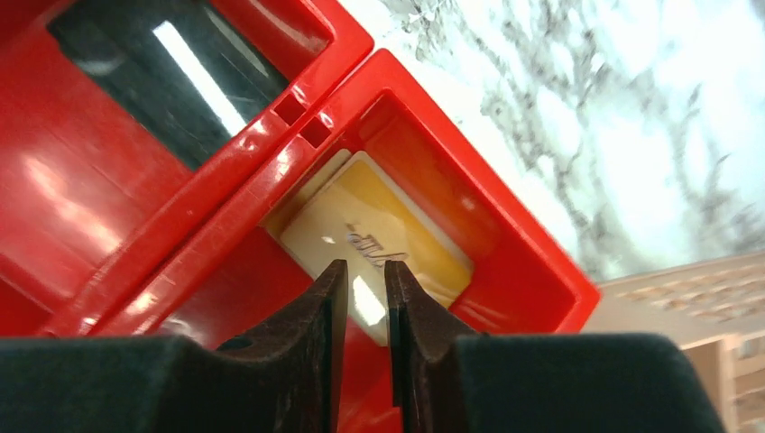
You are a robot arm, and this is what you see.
right of the claw: the red bin at (107,202)?
Answer:
No
Give the horizontal offset in the image from the fingertips to the yellow-gold credit card at (362,225). Answer in centimetres.
Answer:
0.4 left
How far is the red bin at (107,202) beyond where the jaws currently end, along the gripper axis? Answer in centimetres. Digits only.
Answer:
3.3
